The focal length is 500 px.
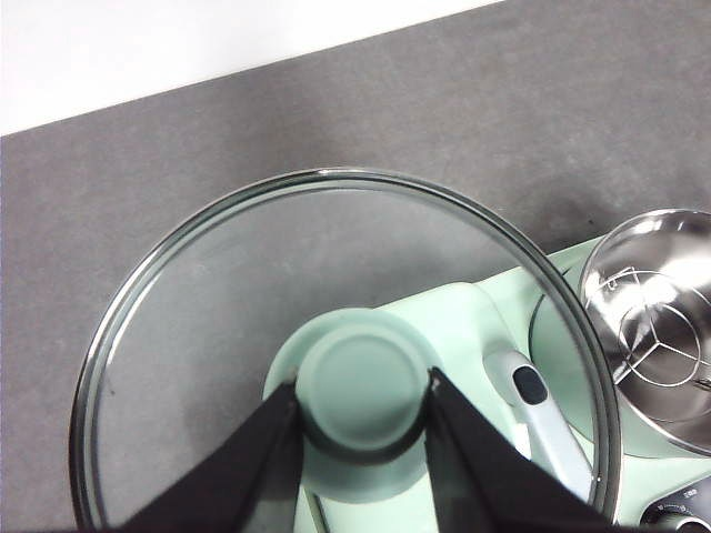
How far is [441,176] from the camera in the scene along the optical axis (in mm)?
505

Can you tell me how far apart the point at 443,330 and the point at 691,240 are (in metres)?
0.183

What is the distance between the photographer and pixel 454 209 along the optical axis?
0.178m

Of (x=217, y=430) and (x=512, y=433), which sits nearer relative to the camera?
(x=512, y=433)

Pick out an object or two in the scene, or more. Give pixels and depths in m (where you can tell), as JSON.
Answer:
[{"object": "mint-green small steamer", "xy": [658, 328], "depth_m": 0.392}, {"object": "chrome handle", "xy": [534, 405], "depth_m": 0.308}, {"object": "glass lid", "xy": [223, 333]}]

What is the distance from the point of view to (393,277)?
1.521ft

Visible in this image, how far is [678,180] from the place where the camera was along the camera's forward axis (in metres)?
0.510

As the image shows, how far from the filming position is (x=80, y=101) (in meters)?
0.503

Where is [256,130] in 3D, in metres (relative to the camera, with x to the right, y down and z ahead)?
(-0.111, -0.141, 0.520)

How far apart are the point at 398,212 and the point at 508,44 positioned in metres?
0.251

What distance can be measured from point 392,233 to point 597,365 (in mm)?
322

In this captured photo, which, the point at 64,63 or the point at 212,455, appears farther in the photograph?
the point at 64,63

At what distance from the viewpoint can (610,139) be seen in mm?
525

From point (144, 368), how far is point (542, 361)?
1.063ft

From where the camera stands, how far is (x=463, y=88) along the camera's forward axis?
0.544 metres

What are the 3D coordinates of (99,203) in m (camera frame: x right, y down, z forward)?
(-0.253, -0.061, 0.485)

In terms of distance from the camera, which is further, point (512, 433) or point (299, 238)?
point (299, 238)

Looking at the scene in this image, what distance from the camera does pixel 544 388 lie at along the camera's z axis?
312mm
